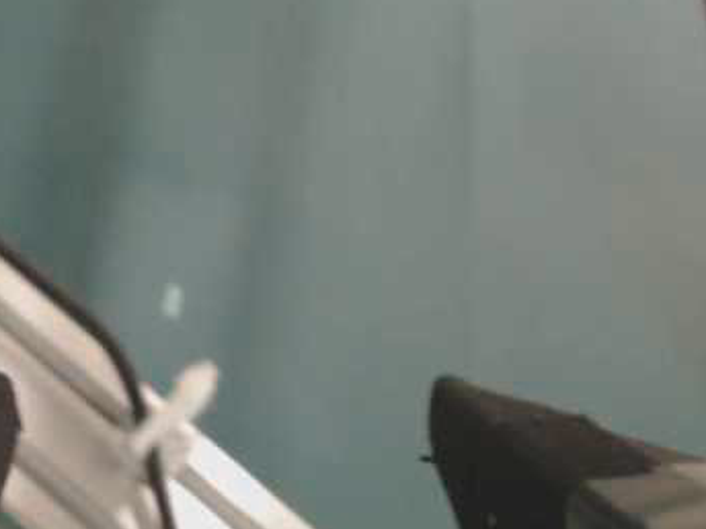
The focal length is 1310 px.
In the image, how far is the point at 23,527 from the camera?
34.5cm

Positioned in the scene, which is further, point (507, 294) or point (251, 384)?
point (507, 294)

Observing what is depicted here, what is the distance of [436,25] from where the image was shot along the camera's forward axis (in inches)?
22.74

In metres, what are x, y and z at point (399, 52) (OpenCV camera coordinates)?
(0.019, -0.089, 0.557)

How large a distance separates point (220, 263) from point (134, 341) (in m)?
0.05

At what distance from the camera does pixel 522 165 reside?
54.9cm

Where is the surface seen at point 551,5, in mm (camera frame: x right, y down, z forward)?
(91, -120, 622)

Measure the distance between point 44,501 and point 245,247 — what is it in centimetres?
14.2

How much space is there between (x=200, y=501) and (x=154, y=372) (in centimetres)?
6.1

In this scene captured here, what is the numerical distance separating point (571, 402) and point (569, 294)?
2.00 inches

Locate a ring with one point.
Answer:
(163, 425)

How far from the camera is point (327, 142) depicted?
1.674ft

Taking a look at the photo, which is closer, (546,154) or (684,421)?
(684,421)

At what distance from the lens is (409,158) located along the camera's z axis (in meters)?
0.52

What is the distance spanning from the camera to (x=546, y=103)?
22.77 inches

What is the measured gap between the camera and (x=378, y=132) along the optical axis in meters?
0.53

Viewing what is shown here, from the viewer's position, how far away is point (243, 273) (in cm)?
45.7

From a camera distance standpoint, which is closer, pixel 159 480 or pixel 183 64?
pixel 159 480
